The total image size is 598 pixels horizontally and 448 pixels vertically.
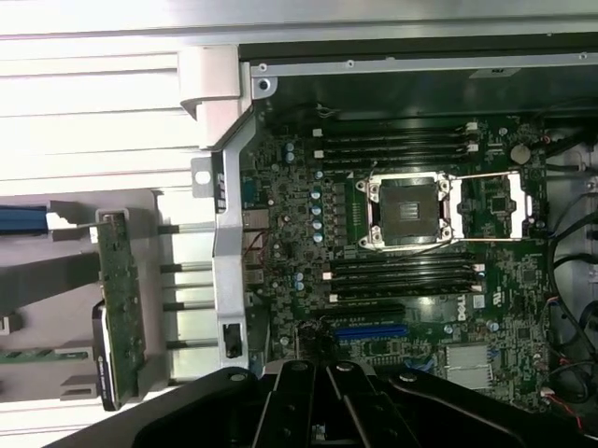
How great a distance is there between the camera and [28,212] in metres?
0.306

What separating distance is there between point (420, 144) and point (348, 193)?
8.5cm

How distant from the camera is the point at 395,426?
3.01 inches

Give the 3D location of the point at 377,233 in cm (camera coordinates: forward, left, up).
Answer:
(35.9, -7.8, -0.5)

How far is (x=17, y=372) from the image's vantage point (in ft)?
1.200

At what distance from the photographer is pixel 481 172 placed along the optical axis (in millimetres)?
363

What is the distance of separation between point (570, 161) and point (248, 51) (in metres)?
0.363

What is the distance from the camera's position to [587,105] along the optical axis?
347 millimetres

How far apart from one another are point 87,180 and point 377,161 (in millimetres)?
293

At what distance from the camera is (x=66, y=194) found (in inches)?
14.43

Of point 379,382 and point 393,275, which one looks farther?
point 393,275

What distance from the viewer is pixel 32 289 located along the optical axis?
0.268 m

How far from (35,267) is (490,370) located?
41.8cm

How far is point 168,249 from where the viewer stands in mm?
375

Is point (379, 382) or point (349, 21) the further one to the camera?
point (349, 21)

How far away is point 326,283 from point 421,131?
175 mm

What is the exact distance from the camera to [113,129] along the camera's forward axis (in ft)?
1.213

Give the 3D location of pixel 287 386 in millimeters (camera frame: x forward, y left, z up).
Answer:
(95, 3, -41)

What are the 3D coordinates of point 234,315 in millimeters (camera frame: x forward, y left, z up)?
(211, 36, -50)

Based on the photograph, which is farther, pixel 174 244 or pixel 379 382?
pixel 174 244

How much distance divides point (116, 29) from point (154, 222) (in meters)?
0.199
